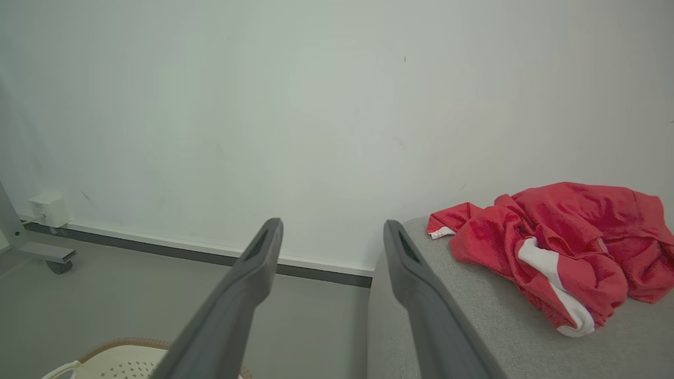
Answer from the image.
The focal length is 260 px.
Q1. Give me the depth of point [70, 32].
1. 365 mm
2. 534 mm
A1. 2.

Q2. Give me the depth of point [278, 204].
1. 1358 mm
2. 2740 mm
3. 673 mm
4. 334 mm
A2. 3.

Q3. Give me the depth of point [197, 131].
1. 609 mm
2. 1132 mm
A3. 1.

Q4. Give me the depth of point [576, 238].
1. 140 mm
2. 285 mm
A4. 2.

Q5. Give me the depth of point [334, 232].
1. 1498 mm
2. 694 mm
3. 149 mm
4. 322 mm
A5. 2.

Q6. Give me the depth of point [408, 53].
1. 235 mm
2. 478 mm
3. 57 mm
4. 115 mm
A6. 2.

